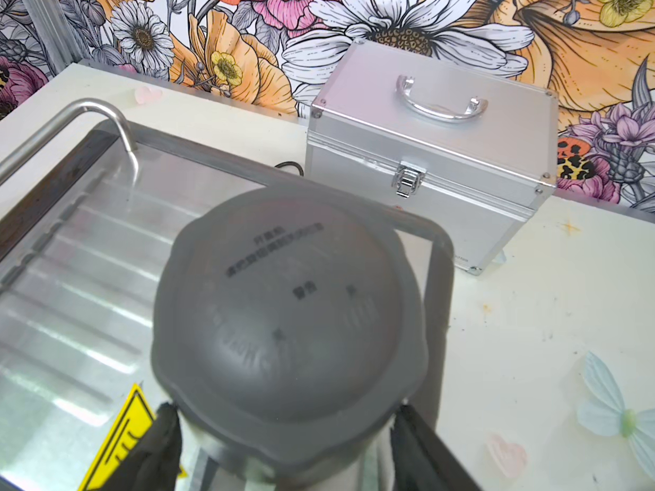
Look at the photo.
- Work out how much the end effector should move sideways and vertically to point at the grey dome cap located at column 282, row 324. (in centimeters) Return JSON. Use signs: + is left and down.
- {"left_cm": 0.2, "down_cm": -2.7}
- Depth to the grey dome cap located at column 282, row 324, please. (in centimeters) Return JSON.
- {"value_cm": 8.8}
